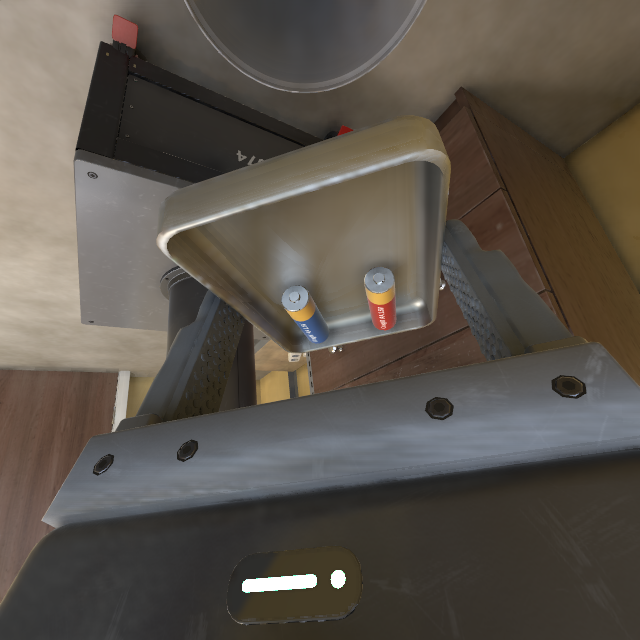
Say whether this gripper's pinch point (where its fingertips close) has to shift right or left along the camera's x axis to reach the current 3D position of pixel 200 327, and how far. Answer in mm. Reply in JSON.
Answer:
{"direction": "left", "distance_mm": 50}

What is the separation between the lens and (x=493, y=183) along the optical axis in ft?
1.933

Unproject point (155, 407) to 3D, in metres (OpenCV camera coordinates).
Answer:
(-0.049, 0.026, 0.103)

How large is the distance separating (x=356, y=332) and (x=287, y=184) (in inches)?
5.00

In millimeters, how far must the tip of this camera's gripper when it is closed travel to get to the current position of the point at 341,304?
43

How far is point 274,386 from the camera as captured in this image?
230.8 cm

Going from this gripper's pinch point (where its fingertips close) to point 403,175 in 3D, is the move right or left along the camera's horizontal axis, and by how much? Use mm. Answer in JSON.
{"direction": "right", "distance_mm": 22}

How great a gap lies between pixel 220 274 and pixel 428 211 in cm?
8.4

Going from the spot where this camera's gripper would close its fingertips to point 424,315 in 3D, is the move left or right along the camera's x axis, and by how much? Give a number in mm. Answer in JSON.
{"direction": "right", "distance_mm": 55}

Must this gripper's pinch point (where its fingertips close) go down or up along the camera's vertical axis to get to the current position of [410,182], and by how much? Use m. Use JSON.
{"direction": "up", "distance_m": 0.025}

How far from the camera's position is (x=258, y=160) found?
582 mm

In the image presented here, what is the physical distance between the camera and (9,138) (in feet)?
2.238

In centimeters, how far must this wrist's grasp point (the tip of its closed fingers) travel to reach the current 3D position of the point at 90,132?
46.2

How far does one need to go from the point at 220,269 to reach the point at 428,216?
83 mm

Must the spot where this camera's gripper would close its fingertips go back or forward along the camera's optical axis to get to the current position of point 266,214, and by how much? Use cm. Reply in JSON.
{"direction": "back", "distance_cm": 3.2}

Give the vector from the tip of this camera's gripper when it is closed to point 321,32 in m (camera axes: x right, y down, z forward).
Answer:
(-0.003, -0.337, 0.277)

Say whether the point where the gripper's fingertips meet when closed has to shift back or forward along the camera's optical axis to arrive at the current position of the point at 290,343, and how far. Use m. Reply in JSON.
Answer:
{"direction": "forward", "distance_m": 0.059}

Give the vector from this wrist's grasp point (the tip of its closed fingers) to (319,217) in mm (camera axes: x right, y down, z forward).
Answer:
(-5, -16, -27)

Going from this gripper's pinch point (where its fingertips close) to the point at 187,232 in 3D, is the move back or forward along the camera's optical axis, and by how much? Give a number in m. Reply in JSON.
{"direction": "back", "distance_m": 0.032}

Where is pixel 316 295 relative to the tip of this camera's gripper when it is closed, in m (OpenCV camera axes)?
(-0.007, 0.008, 0.027)
